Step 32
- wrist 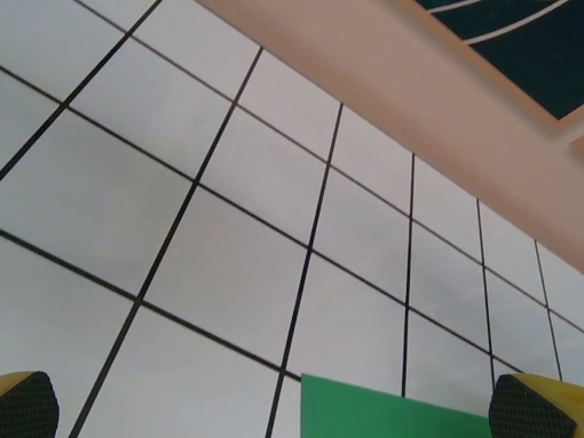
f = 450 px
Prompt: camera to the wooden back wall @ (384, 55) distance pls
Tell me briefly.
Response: Looks like 45.6 centimetres.

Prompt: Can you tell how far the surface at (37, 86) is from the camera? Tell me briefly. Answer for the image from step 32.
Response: That's 28.7 centimetres.

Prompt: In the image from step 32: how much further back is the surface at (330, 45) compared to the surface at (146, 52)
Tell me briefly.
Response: Something like 9.9 centimetres.

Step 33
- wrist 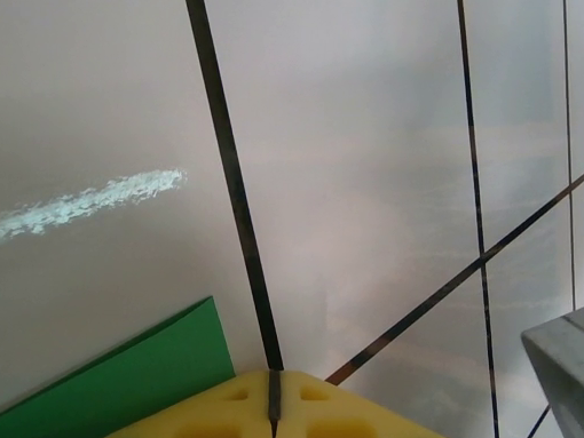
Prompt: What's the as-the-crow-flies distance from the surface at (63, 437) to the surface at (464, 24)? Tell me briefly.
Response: 15.5 centimetres

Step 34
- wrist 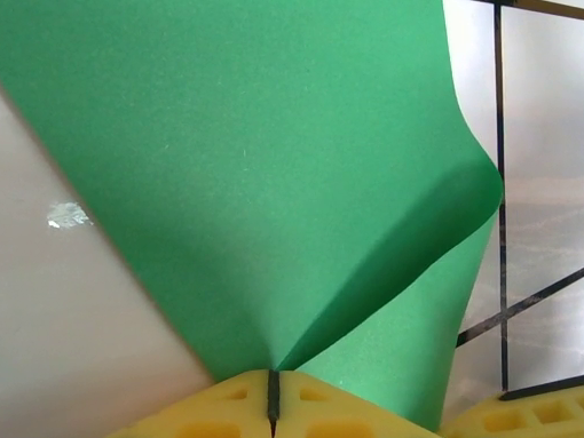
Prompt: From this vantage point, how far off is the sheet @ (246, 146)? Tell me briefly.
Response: 8.7 centimetres, roughly.

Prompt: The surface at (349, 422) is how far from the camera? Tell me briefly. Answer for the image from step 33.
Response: Somewhere near 7.1 centimetres.

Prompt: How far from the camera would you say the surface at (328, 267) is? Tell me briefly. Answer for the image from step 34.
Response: Its depth is about 10.1 centimetres.

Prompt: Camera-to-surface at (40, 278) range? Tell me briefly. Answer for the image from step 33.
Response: Around 6.4 centimetres.

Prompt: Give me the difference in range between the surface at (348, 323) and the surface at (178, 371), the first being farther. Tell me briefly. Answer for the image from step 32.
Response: About 8.8 centimetres further away.

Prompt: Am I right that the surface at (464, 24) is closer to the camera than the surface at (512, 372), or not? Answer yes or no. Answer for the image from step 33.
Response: yes

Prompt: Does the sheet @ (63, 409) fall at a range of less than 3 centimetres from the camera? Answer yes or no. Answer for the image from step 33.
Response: no

